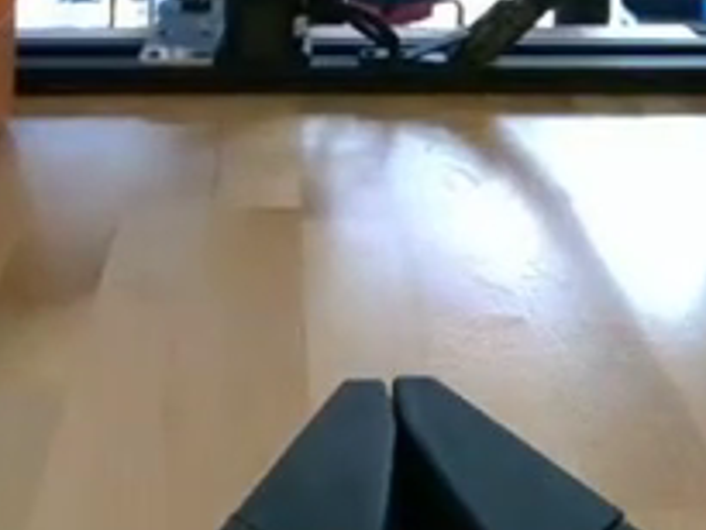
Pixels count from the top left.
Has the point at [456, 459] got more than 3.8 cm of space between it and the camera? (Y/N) Y.
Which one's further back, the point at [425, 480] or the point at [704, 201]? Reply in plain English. Between the point at [425, 480] and the point at [704, 201], the object deeper in the scene is the point at [704, 201].
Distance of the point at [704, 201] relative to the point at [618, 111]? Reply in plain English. Taking depth into account, the point at [618, 111] and the point at [704, 201] are 14.7 cm apart.
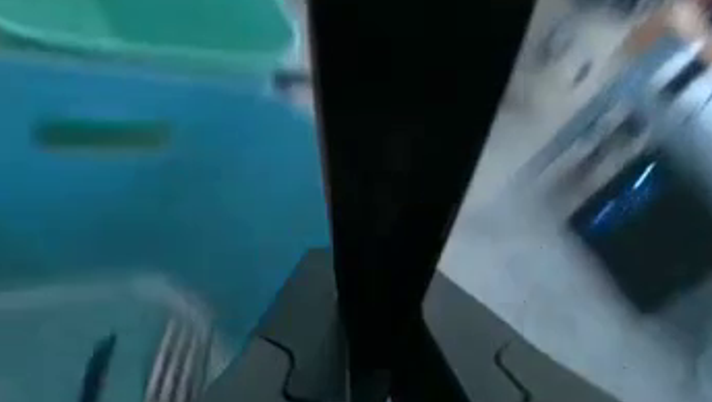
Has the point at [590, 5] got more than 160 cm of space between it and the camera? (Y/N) Y.
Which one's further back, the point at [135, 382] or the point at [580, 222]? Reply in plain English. Between the point at [135, 382] and the point at [580, 222], the object deeper in the scene is the point at [580, 222].
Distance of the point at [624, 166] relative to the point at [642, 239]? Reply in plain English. Taking depth into account, the point at [642, 239] and the point at [624, 166] are 31.1 cm apart.
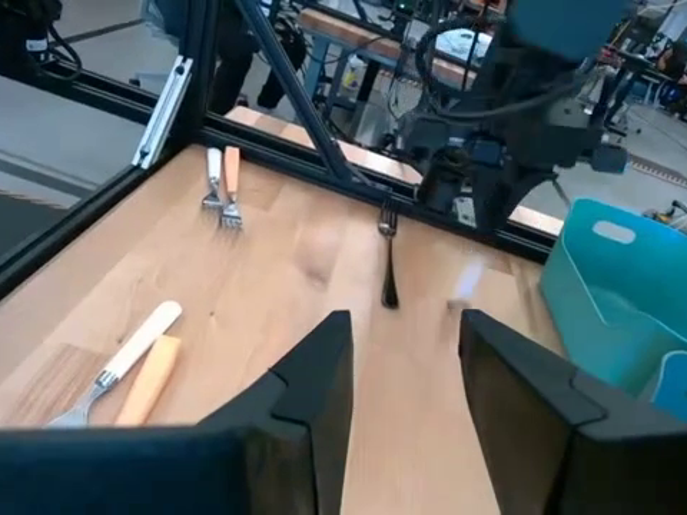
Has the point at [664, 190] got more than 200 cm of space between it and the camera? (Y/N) Y.
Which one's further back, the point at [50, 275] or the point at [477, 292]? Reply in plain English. Between the point at [50, 275] and the point at [477, 292], the object deeper in the scene is the point at [477, 292].
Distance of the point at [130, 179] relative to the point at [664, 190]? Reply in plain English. Taking depth into account, the point at [664, 190] and the point at [130, 179] are 448.3 cm apart.
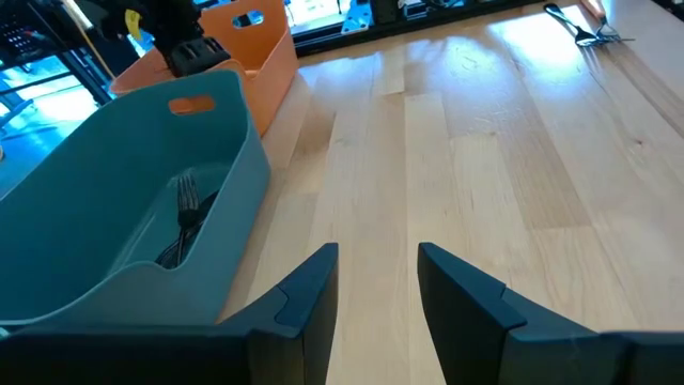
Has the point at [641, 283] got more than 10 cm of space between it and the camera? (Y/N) Y.
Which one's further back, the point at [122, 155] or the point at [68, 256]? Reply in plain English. Between the point at [122, 155] and the point at [68, 256], the object deeper in the scene is the point at [122, 155].
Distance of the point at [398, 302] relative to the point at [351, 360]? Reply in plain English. Taking depth into account, the point at [351, 360] and the point at [398, 302] are 5.4 cm apart.
